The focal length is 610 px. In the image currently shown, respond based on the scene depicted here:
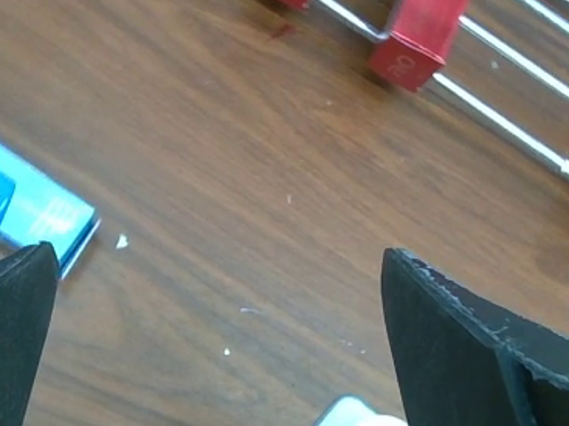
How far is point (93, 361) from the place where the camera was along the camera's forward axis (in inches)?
13.01

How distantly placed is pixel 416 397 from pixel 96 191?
10.73 inches

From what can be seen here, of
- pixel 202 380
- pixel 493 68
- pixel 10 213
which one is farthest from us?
pixel 493 68

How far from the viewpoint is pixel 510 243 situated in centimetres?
44.0

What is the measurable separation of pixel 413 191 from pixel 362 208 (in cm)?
4.3

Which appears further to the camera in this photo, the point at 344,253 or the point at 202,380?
the point at 344,253

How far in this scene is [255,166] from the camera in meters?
0.392

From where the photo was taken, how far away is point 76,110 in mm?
363

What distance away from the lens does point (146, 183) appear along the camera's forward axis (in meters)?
0.366

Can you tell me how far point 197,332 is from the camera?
353 mm

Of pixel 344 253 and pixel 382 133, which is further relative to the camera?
pixel 382 133

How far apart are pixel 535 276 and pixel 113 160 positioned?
301 millimetres

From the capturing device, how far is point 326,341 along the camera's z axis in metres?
0.377

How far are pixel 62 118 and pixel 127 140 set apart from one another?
0.136 feet

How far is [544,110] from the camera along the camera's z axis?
0.485 meters

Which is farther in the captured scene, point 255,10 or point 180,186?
point 255,10

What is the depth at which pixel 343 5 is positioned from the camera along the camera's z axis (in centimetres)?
44.6

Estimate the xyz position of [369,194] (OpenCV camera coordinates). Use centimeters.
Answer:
(5.7, -1.3, 41.4)

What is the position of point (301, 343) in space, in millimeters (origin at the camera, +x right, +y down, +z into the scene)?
(10, 78, 371)

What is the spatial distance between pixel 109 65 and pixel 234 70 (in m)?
0.084

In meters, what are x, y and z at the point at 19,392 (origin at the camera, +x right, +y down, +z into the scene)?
(-0.055, 0.037, 0.126)

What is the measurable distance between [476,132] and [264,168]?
172 mm

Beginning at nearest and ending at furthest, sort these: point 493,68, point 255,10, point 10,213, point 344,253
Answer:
point 10,213 → point 344,253 → point 255,10 → point 493,68
